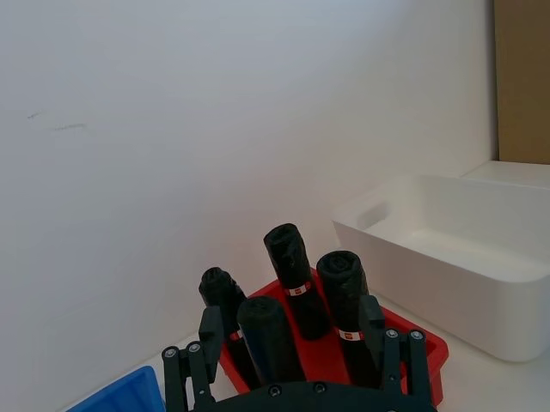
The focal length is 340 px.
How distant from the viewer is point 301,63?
0.547m

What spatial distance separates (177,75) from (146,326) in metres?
0.366

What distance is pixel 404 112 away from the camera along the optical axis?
2.202 feet

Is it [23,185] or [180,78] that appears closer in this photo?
[23,185]

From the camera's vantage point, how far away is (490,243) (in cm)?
50.5

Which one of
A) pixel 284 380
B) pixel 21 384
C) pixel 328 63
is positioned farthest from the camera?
pixel 328 63

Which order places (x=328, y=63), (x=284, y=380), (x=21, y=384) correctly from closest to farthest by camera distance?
(x=284, y=380) → (x=21, y=384) → (x=328, y=63)

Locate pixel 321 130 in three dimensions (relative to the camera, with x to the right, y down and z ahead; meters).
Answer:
(0.078, -0.123, 0.589)

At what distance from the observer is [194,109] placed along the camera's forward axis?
482 mm

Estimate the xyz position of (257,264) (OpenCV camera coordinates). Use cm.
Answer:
(-3.3, 10.7, 57.5)

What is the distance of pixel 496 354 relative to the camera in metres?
0.346

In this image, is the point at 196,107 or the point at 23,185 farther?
the point at 196,107

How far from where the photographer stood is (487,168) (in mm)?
791

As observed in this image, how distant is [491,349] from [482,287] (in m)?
0.083

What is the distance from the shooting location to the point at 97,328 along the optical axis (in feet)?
1.533

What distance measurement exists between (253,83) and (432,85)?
1.322ft

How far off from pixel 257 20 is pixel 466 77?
50.3 centimetres

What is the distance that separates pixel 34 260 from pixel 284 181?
0.367 meters

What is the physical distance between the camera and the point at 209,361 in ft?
0.500

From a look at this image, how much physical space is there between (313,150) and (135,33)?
1.041 ft

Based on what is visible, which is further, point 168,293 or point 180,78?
point 168,293

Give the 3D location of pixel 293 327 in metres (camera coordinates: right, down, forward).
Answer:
(0.023, 0.174, 0.468)

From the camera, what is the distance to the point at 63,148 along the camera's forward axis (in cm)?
41.5
